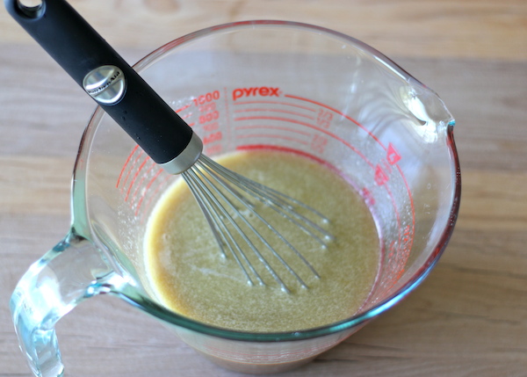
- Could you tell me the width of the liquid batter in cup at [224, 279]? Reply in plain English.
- Width-wise, the liquid batter in cup at [224, 279] comes in at 10.7 cm.
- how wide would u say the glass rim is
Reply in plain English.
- From the image, the width of the glass rim is estimated at 13.9 cm.
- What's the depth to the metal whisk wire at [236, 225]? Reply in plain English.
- Along the camera's viewing axis, the metal whisk wire at [236, 225] is 37.6 cm out.
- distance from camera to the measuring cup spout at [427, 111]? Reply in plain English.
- The distance between the lens and the measuring cup spout at [427, 111] is 37.4 cm.
